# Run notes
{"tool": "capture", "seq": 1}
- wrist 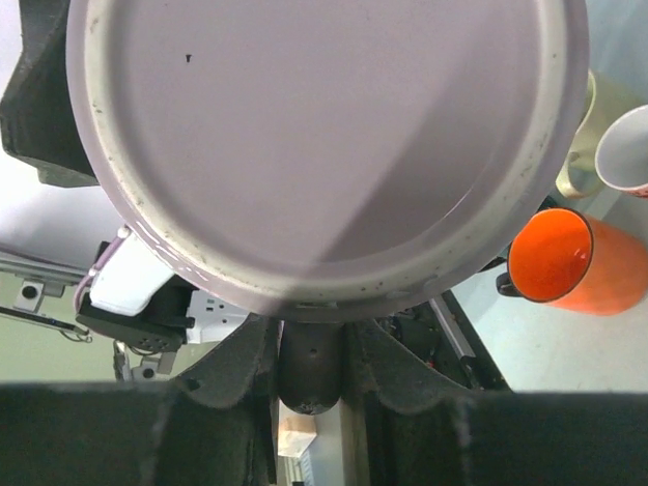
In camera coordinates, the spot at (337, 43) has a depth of 83 millimetres.
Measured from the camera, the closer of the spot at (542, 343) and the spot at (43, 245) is the spot at (542, 343).
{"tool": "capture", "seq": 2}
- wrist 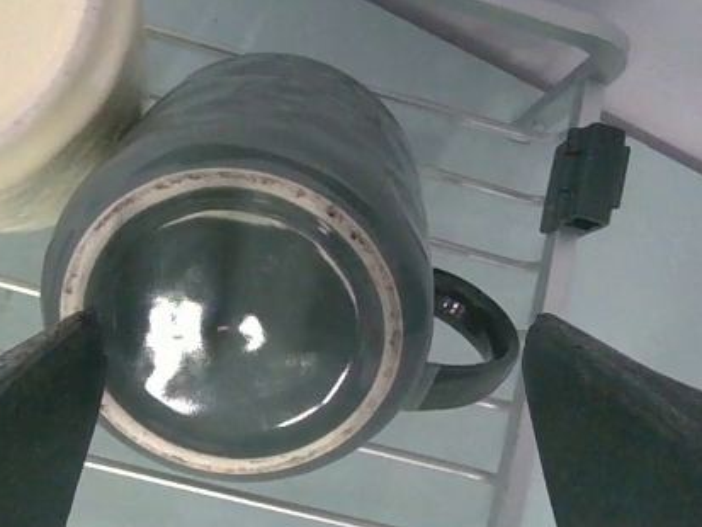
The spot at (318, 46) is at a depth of 302 millimetres.
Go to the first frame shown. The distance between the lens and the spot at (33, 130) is 117 millimetres.
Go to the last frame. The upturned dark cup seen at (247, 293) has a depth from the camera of 139 millimetres.
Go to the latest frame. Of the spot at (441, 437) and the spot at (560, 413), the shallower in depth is the spot at (560, 413).
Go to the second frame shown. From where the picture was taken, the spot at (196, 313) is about 140 millimetres away.
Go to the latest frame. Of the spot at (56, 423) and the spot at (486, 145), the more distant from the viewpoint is the spot at (486, 145).
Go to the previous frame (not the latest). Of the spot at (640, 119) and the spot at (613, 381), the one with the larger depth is the spot at (613, 381).
